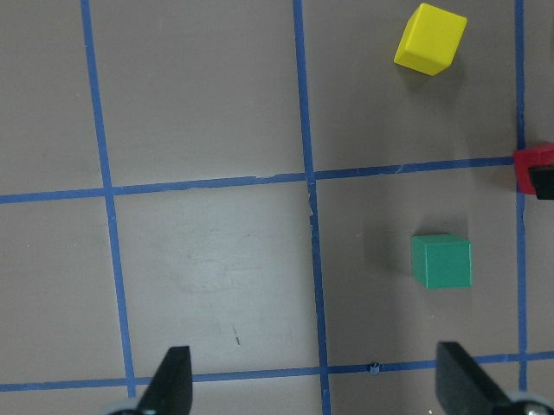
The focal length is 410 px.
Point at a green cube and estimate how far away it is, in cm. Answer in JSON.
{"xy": [441, 257], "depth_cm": 42.4}
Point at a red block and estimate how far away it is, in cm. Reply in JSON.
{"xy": [539, 156], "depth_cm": 41.1}
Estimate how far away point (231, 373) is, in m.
0.51
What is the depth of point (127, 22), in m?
0.45
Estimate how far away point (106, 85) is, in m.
0.46
